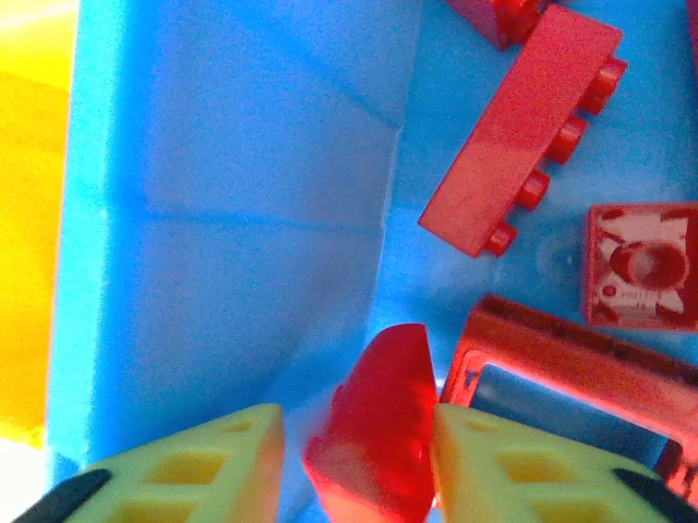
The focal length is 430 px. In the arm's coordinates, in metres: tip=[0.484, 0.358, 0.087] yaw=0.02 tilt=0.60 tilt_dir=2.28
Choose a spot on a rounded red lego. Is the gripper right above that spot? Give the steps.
Rounded red lego: at (376, 436)
Going straight down, the gripper lands at: (366, 415)
Error right in the image ≈ 0.003 m
Error up in the image ≈ -0.004 m
Image right, in the arm's axes = (cos(yaw), sin(yaw)) = (cos(0.02), sin(0.02)) = (1.000, 0.020)
Image up, in the arm's axes = (-sin(yaw), cos(yaw)) = (-0.020, 1.000)
Move = error right × image right + error up × image up = 0.003 × (1.000, 0.020) + (-0.004) × (-0.020, 1.000) = (0.003, -0.004) m
New position = tip + move = (0.484, 0.358) + (0.003, -0.004) = (0.487, 0.354) m
Distance to move = √(0.003² + (-0.004)²) = 0.005 m
Lined up (within 0.02 m)? 0.005 < 0.02, so yes
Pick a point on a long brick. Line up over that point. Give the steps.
Long brick: at (524, 131)
Going straight down, the gripper lands at: (366, 415)
Error right in the image ≈ 0.033 m
Error up in the image ≈ 0.068 m
Image right, in the arm's axes = (cos(yaw), sin(yaw)) = (cos(0.02), sin(0.02)) = (1.000, 0.020)
Image up, in the arm's axes = (-sin(yaw), cos(yaw)) = (-0.020, 1.000)
Move = error right × image right + error up × image up = 0.033 × (1.000, 0.020) + 0.068 × (-0.020, 1.000) = (0.032, 0.069) m
New position = tip + move = (0.484, 0.358) + (0.032, 0.069) = (0.516, 0.427) m
Distance to move = √(0.032² + 0.069²) = 0.076 m
Lined up already (within 0.02 m)? 0.076 ≥ 0.02, so no
